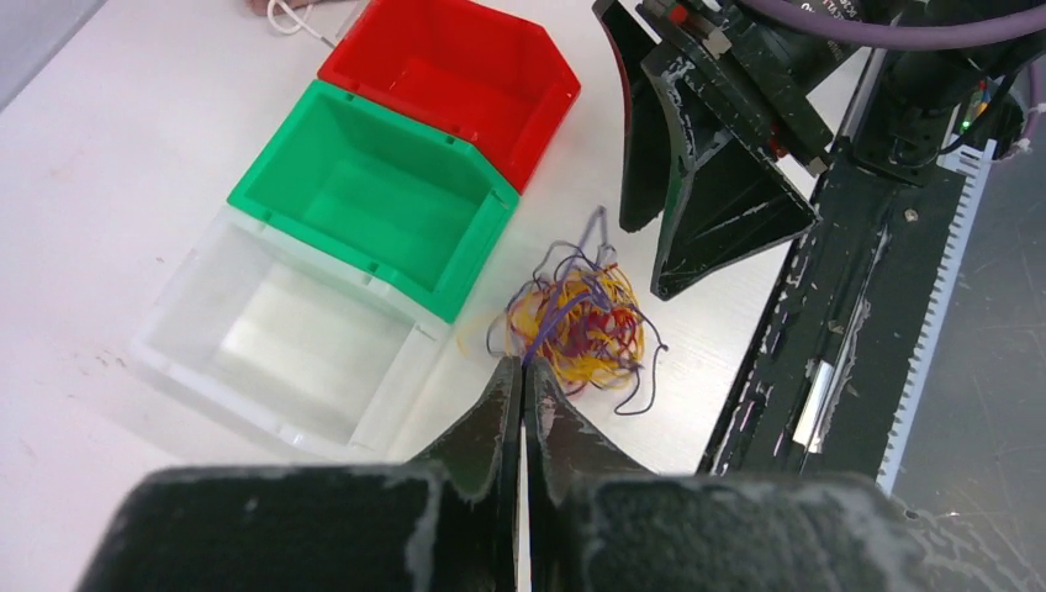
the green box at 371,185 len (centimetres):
18.3
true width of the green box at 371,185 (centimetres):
11.8
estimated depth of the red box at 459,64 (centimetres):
49.3
